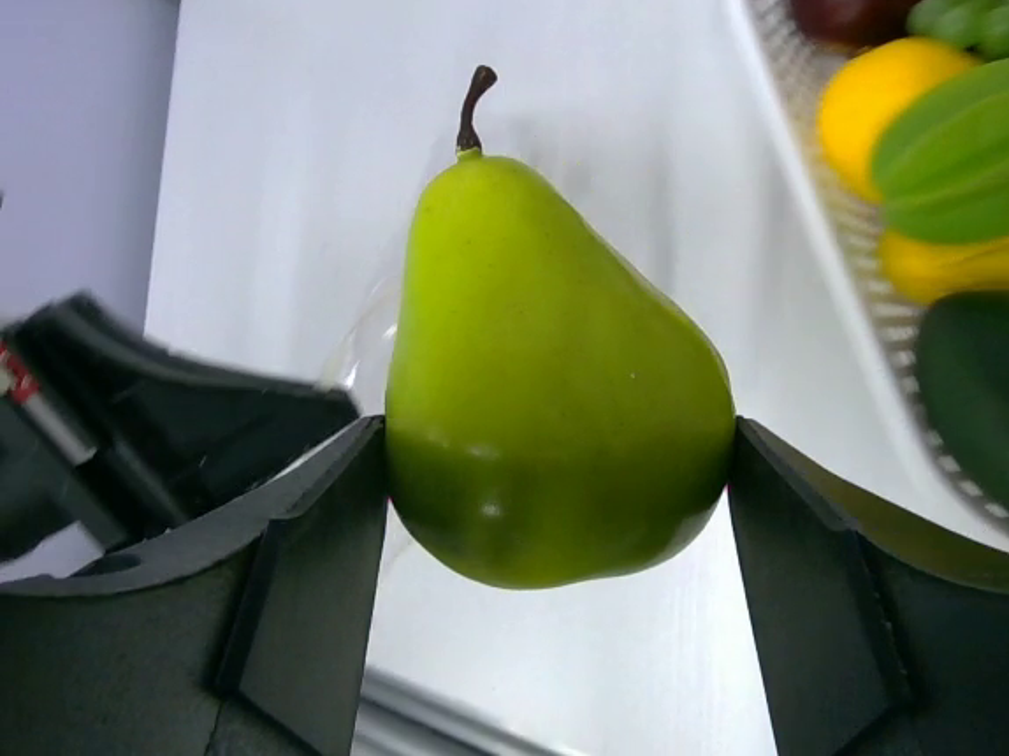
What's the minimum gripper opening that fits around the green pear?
79 millimetres
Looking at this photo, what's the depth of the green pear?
117 millimetres
